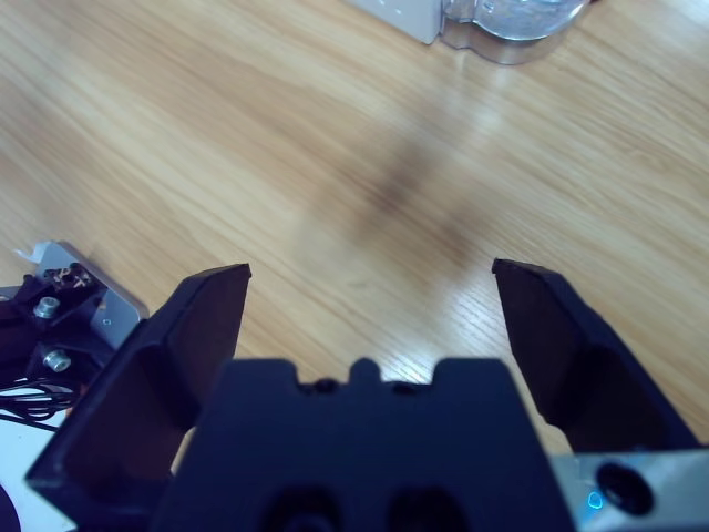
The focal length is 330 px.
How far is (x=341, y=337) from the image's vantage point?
0.235m

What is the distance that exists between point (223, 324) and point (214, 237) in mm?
169

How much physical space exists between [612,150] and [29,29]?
472 millimetres

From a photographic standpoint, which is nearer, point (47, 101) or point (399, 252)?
point (399, 252)

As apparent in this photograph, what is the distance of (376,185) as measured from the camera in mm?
221

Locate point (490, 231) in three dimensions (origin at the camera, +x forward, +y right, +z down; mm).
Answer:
(210, 81, -33)

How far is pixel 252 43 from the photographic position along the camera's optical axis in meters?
0.230

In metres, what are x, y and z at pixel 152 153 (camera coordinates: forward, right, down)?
(0.252, -0.163, -0.099)

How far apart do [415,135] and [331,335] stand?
0.146 metres

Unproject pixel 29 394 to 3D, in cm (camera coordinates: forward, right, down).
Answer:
(24.6, -25.9, 8.7)

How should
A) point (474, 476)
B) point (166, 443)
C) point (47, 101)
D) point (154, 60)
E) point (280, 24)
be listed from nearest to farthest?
point (474, 476) → point (166, 443) → point (280, 24) → point (154, 60) → point (47, 101)

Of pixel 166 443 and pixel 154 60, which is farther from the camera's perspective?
pixel 154 60

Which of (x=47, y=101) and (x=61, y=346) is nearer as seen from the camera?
(x=61, y=346)

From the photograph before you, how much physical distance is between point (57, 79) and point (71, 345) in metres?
0.222

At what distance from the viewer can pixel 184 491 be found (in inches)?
1.60

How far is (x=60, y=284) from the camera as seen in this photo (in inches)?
9.32

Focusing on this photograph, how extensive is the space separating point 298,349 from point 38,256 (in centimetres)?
24.8

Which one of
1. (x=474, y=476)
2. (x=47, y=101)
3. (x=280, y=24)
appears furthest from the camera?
(x=47, y=101)

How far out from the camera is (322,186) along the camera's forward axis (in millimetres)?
228

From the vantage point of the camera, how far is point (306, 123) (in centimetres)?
22.7

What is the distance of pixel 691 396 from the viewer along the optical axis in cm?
19.5

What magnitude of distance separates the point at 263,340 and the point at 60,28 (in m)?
0.315

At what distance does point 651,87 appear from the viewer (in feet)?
0.609
